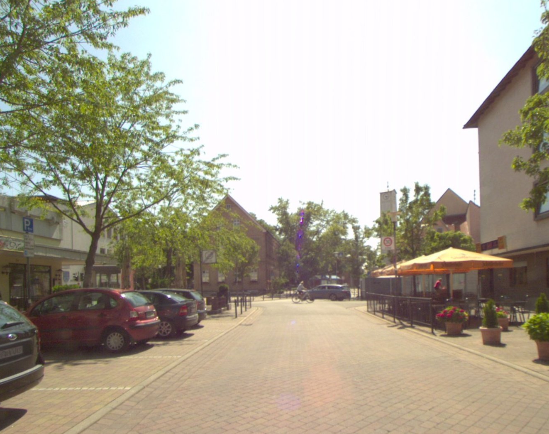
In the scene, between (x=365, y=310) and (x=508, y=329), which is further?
(x=365, y=310)

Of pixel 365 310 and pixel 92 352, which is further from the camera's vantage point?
pixel 365 310

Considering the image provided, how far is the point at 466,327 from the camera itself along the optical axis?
1150cm

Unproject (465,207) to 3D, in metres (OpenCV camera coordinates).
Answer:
(28.59, -1.33, 55.47)

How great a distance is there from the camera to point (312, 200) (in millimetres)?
60631

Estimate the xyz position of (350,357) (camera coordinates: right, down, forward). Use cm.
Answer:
(166, 298, 763)

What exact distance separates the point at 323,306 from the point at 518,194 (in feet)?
41.9

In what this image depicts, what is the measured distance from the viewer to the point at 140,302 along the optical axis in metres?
9.42

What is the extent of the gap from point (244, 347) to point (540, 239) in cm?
1569

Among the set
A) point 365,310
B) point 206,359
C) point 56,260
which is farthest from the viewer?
point 365,310

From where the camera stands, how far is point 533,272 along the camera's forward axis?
17.7 metres

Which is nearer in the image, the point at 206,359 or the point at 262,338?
the point at 206,359

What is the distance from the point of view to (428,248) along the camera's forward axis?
22219 millimetres

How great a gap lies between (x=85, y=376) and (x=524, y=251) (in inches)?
750

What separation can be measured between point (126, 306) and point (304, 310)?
13655mm

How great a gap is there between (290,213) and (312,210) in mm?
3668

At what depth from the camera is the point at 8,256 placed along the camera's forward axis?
16.2 m

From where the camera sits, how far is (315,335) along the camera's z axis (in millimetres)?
11288

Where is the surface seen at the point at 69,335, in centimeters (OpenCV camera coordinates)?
(-460, 269, 851)

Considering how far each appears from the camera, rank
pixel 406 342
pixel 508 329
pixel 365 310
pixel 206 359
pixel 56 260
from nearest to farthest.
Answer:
pixel 206 359 < pixel 406 342 < pixel 508 329 < pixel 56 260 < pixel 365 310

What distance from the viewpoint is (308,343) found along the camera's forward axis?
10031 mm

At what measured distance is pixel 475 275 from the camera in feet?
111

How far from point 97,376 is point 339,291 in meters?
26.8
